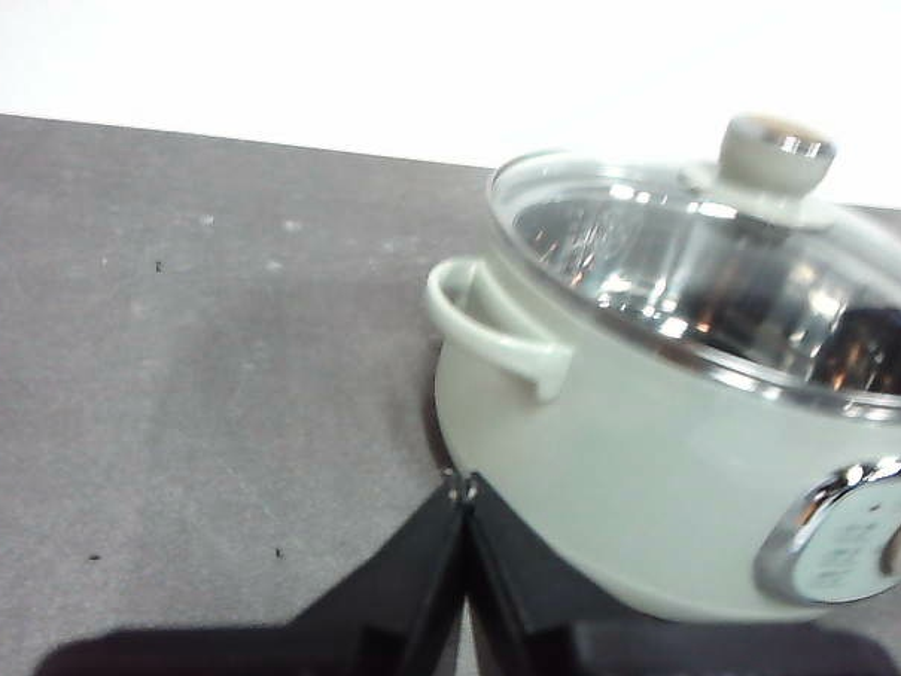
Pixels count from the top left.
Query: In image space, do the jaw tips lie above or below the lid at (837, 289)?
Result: below
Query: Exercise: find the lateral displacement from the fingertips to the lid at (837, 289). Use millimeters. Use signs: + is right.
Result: +208
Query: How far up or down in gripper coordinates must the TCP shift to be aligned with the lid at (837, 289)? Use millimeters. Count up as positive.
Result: -25
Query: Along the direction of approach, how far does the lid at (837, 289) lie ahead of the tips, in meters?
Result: 0.253
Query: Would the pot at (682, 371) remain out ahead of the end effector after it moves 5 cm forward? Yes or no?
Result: yes
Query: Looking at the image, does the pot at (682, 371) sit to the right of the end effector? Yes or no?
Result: yes
